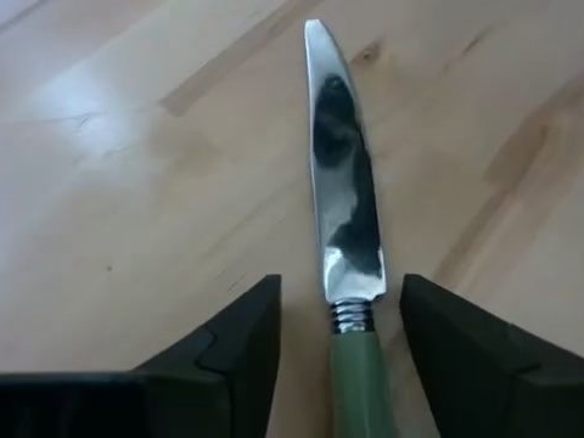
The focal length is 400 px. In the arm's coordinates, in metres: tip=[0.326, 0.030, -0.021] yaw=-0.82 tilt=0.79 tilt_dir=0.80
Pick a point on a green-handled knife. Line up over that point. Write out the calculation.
Green-handled knife: pixel (344, 219)
Going straight down, the gripper lands at: (345, 291)
Error right in the image ≈ 0.000 m
Error up in the image ≈ 0.016 m
Image right, in the arm's axes = (cos(yaw), sin(yaw)) = (cos(-0.82), sin(-0.82)) = (0.682, -0.731)
Image up, in the arm's axes = (-sin(yaw), cos(yaw)) = (0.731, 0.682)
Move = error right × image right + error up × image up = 0.000 × (0.682, -0.731) + 0.016 × (0.731, 0.682) = (0.012, 0.011) m
New position = tip + move = (0.326, 0.030) + (0.012, 0.011) = (0.338, 0.041) m
Distance to move = √(0.012² + 0.011²) = 0.016 m
Lined up before moving (within 0.02 m)? 0.016 < 0.02, so yes
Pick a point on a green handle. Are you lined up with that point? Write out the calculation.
Green handle: pixel (357, 377)
Going straight down, the gripper lands at: (345, 291)
Error right in the image ≈ 0.002 m
Error up in the image ≈ -0.023 m
Image right, in the arm's axes = (cos(yaw), sin(yaw)) = (cos(-0.82), sin(-0.82)) = (0.682, -0.731)
Image up, in the arm's axes = (-sin(yaw), cos(yaw)) = (0.731, 0.682)
Move = error right × image right + error up × image up = 0.002 × (0.682, -0.731) + (-0.023) × (0.731, 0.682) = (-0.015, -0.017) m
New position = tip + move = (0.326, 0.030) + (-0.015, -0.017) = (0.311, 0.013) m
Distance to move = √((-0.015)² + (-0.017)²) = 0.023 m
Lined up (within 0.02 m)? 0.023 ≥ 0.02, so no
